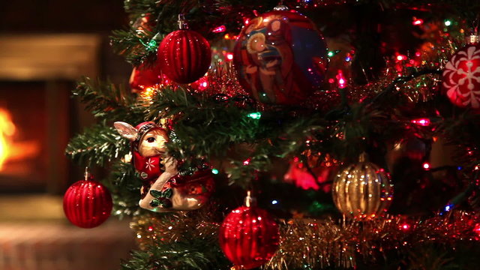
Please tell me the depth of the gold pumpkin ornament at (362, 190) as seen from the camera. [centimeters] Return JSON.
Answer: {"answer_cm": 90.7}
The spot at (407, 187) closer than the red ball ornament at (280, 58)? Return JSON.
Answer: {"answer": false}
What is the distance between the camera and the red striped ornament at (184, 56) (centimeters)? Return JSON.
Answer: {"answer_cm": 96.5}
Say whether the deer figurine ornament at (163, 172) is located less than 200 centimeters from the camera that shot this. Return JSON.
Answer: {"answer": true}
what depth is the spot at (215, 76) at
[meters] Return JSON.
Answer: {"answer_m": 1.072}
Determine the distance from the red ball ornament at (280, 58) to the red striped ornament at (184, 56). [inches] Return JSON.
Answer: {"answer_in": 4.8}
